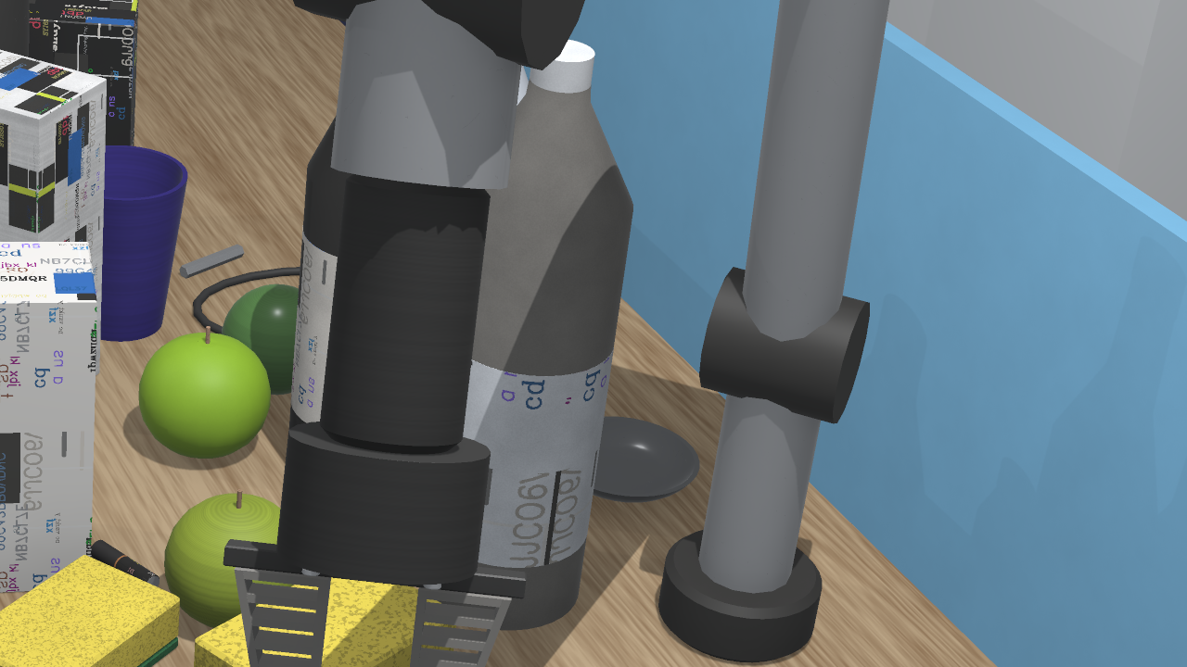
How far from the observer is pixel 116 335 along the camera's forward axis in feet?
4.76

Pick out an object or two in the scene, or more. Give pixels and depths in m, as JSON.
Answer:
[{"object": "cup", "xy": [138, 239], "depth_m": 1.413}, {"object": "battery", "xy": [121, 562], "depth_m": 1.229}]

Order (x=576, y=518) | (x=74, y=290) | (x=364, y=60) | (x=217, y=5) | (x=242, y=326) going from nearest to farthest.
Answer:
(x=364, y=60), (x=74, y=290), (x=576, y=518), (x=242, y=326), (x=217, y=5)

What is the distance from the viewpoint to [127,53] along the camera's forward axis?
146.5 centimetres

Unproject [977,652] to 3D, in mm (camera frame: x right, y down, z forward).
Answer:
(208, 173, 1268)

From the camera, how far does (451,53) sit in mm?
631

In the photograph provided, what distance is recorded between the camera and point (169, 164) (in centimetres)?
145.4

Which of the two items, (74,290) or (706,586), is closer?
(74,290)

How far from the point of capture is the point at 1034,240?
1.49 m

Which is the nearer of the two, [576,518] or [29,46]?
[576,518]

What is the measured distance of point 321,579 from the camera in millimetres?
666

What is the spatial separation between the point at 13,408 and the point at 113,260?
27.3 cm

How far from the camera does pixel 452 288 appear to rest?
2.125 ft

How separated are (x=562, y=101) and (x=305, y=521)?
504 mm

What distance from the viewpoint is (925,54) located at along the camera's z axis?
1586mm

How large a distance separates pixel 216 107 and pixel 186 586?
27.06 inches

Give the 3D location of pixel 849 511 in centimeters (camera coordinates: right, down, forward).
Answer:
(18.8, 13.1, 171.7)
